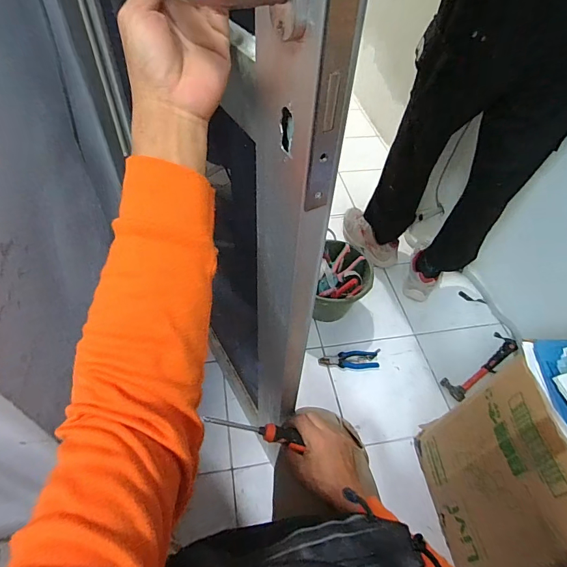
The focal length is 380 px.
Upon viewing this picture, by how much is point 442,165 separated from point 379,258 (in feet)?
1.374

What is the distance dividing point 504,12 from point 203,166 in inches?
29.60

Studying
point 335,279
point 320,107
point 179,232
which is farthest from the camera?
point 335,279

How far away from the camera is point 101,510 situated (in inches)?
8.70

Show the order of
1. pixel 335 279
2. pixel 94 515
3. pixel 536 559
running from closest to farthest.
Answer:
1. pixel 94 515
2. pixel 536 559
3. pixel 335 279

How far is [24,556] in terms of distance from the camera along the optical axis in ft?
0.687

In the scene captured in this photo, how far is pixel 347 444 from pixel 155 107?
515 millimetres

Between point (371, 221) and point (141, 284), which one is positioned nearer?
point (141, 284)

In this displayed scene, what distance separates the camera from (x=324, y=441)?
561 millimetres

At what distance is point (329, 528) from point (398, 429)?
2.278ft

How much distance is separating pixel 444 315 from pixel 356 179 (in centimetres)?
77.4

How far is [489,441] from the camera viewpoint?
68.2 cm

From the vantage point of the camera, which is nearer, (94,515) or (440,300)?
(94,515)

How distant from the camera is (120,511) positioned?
0.739ft

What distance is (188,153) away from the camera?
311 mm

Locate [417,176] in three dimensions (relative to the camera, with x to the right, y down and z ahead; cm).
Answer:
(38.2, -30.6, 108.5)

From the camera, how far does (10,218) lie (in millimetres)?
454

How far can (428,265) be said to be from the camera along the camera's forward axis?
1.218 metres

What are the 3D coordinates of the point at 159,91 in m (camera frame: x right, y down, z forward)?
(-0.095, -0.147, 0.292)

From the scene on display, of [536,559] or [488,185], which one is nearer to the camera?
[536,559]

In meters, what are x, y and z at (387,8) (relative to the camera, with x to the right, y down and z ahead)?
(0.498, -1.324, 1.833)

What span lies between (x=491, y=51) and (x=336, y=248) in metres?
0.605

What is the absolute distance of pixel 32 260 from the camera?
49.1 cm
